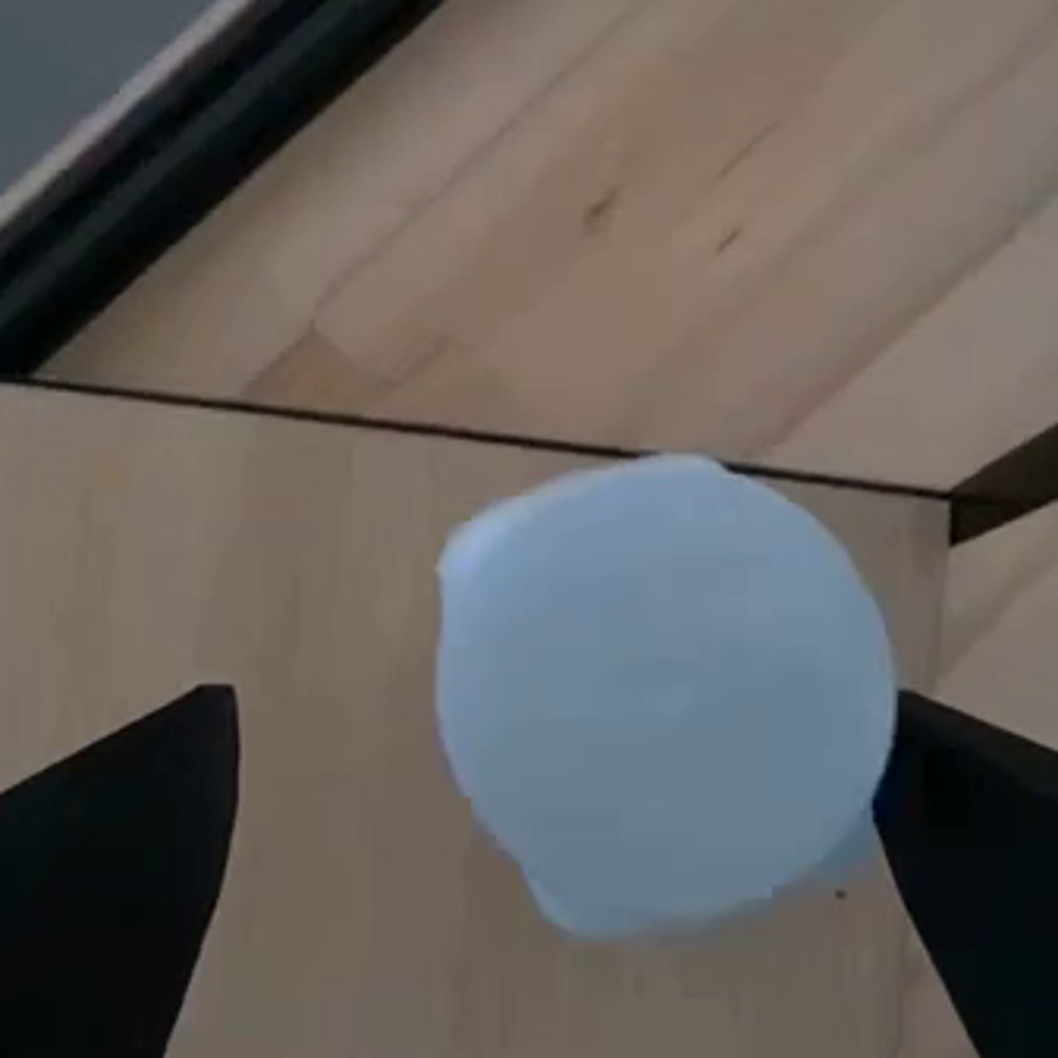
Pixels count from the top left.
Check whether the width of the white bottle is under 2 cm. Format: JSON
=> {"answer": false}
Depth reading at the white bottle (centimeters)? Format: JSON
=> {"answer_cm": 8.3}
